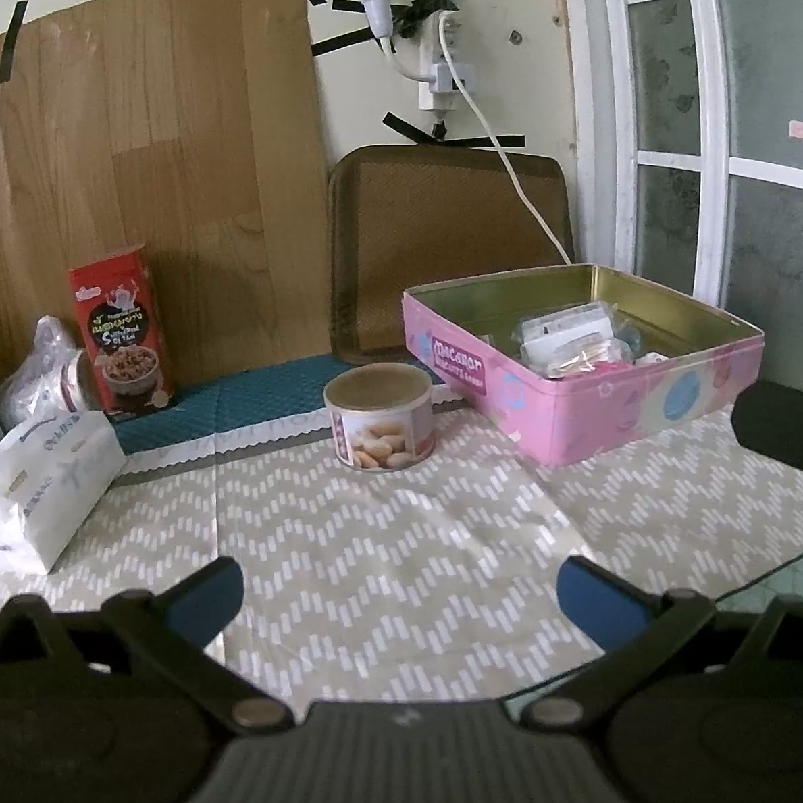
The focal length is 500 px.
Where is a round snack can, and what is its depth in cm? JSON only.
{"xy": [379, 417], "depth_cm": 34.7}
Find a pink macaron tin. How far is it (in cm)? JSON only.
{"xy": [631, 410], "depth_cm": 35.5}
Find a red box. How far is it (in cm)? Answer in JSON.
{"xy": [122, 338], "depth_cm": 45.8}
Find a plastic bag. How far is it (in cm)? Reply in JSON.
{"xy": [46, 379], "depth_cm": 46.3}
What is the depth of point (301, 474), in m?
0.372
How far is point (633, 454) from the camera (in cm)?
35.7
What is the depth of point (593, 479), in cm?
33.9
